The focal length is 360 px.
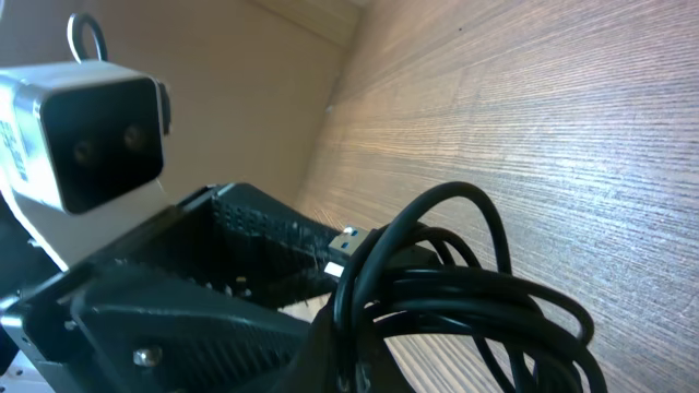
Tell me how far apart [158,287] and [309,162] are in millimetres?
827

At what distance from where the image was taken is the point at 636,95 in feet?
0.62

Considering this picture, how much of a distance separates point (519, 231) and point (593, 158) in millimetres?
62

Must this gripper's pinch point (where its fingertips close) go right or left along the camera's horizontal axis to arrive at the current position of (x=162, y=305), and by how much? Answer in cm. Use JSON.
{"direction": "left", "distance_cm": 5.3}

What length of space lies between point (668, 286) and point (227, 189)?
0.20m

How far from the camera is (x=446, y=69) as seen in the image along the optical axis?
1.299 ft

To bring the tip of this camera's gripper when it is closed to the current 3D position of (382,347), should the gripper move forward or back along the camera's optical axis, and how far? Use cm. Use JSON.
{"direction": "back", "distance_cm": 2.5}

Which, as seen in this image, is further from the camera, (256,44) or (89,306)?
(256,44)

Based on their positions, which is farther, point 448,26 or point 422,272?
point 448,26

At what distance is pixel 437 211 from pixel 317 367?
0.913 feet

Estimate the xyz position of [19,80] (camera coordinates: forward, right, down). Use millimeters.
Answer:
(98, -91, -32)

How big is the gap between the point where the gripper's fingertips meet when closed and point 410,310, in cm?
1.8

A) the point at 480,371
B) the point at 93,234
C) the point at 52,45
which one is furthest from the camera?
the point at 52,45

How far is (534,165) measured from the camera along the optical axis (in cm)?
23.9

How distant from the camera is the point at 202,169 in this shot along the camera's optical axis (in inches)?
35.05

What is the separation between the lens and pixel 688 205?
0.505 ft

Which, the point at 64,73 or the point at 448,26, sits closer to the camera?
the point at 64,73

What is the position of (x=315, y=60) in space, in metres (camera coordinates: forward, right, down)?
(0.905, -0.079, -0.346)

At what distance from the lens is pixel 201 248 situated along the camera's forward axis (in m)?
0.16

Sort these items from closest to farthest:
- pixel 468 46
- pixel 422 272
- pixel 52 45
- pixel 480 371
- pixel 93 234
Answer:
pixel 422 272
pixel 93 234
pixel 480 371
pixel 468 46
pixel 52 45

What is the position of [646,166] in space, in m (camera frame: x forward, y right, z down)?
(0.174, 0.149, -0.015)

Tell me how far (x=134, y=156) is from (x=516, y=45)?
0.30 metres

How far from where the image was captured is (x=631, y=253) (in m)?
0.17

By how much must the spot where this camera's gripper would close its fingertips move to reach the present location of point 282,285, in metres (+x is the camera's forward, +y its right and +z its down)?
(0.065, -0.028, 0.006)

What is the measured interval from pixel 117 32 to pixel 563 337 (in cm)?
101.2

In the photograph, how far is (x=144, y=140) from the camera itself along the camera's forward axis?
0.417 feet

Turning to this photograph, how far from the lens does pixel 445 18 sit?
1.444 feet
